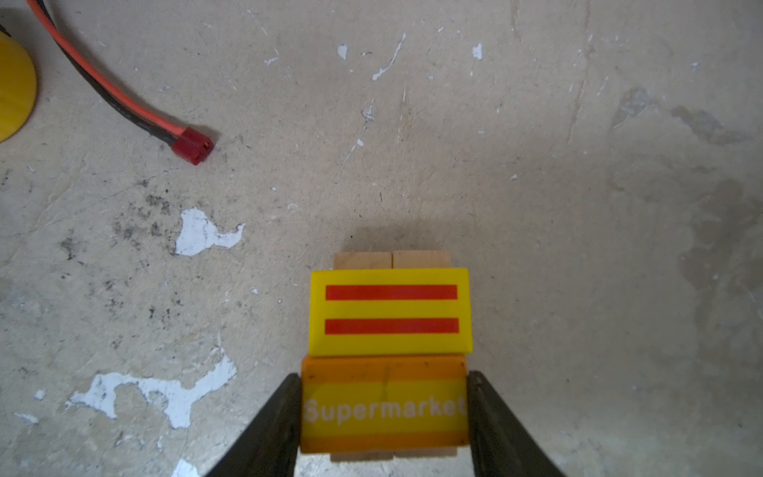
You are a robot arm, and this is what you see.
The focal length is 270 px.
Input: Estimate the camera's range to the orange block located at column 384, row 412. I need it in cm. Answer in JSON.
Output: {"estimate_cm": 9.0}
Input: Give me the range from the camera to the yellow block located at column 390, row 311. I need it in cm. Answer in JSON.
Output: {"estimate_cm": 9.5}
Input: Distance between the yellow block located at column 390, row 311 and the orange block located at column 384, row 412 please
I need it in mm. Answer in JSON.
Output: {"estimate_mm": 31}
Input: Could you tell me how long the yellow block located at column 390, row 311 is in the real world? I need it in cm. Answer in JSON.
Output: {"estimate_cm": 5.7}
